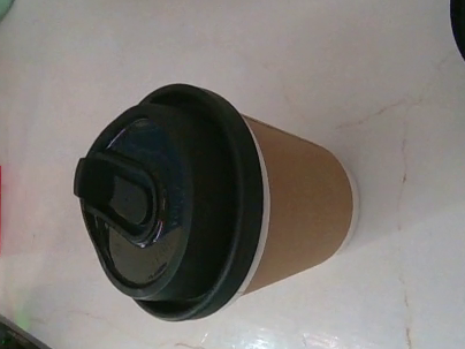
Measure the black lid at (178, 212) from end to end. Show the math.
Actual size ≈ 7.7 cm
Edges: (142, 102), (212, 312)
Size in the image = √((212 - 142)² + (312 - 102)²) = 221 px
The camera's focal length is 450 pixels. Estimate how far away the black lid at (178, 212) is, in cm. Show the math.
Distance from the camera = focal length × actual size / size in the image = 450 × 7.7 / 221 = 15.7 cm
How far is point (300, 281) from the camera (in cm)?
25.0
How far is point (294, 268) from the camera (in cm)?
19.3
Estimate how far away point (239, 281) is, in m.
0.152
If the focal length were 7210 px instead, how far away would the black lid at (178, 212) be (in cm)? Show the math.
Distance from the camera = focal length × actual size / size in the image = 7210 × 7.7 / 221 = 251.2 cm
